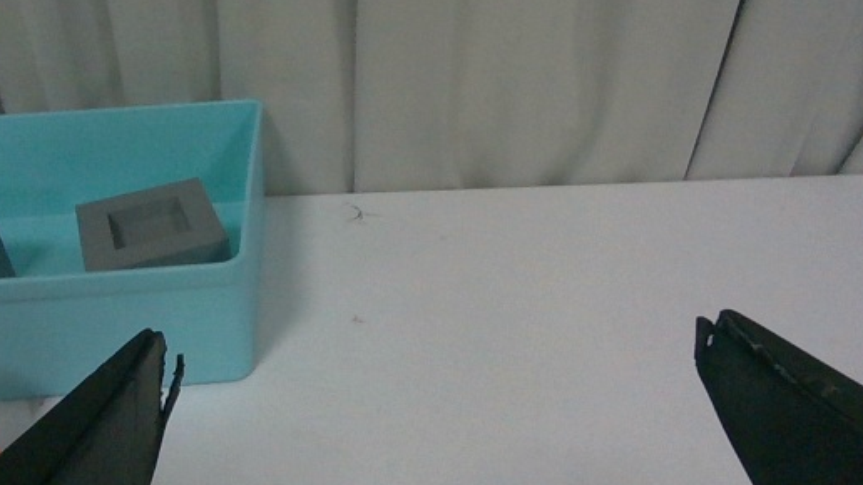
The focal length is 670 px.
Relative to the gripper, the box at (27, 335) is on the left.
The square-recess cube at (164, 226) has a depth from the camera of 46.4 centimeters.
To point right at the box at (27, 335), the image-frame shift for the gripper is down.
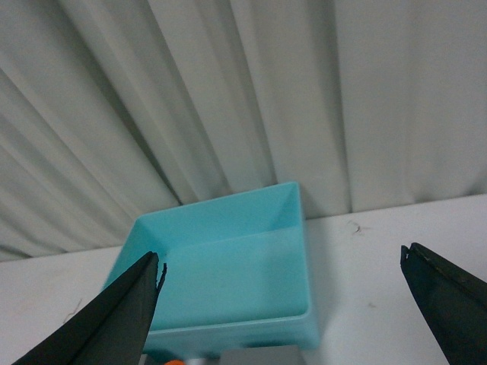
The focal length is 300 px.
Relative to the gripper, the box at (236, 292) is on the left.
The box at (236, 292) has a depth from the camera of 49.2 centimeters.
To point right at the box at (236, 292), the image-frame shift for the gripper is down.
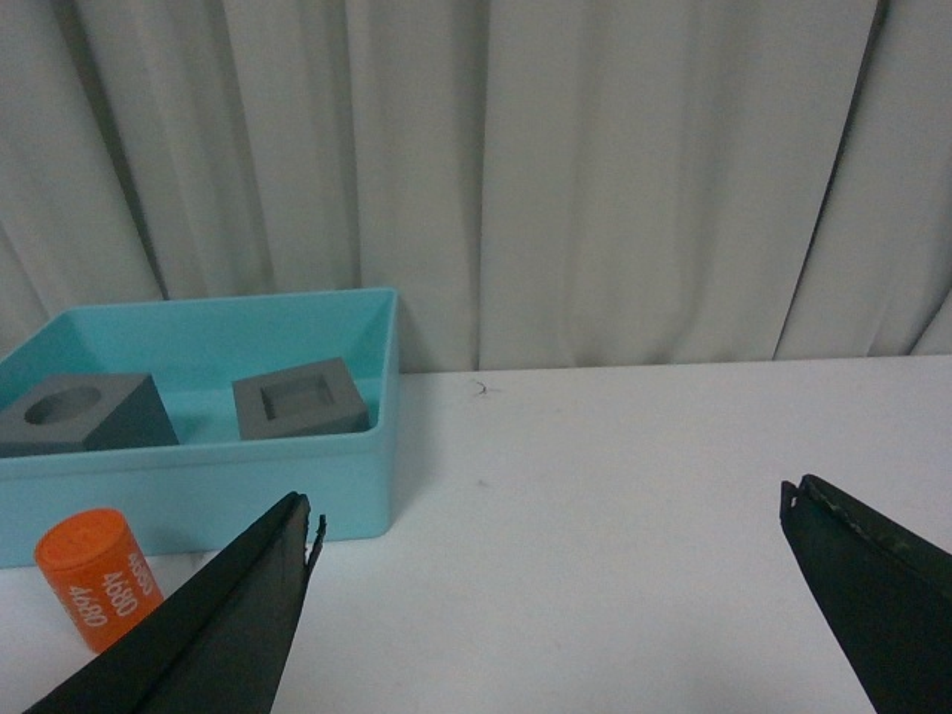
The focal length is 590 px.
Relative to the gripper, the box at (186, 497) is on the left.
The orange cylinder at (91, 561) has a depth from the camera of 32.4 centimeters.
To point right at the orange cylinder at (91, 561), the image-frame shift for the gripper is down.
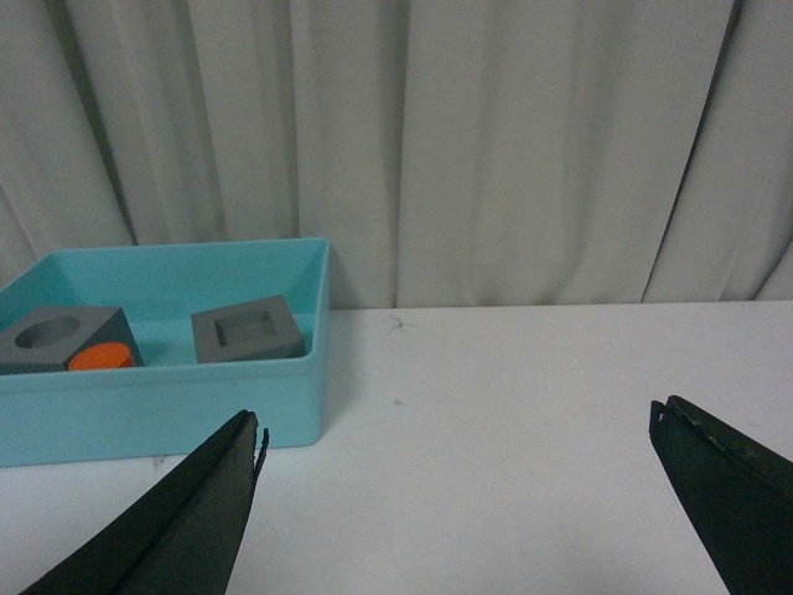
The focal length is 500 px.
Relative to the gripper, the box at (155, 409) is on the left.
The box at (155, 409) has a depth from the camera of 39.4 centimeters.
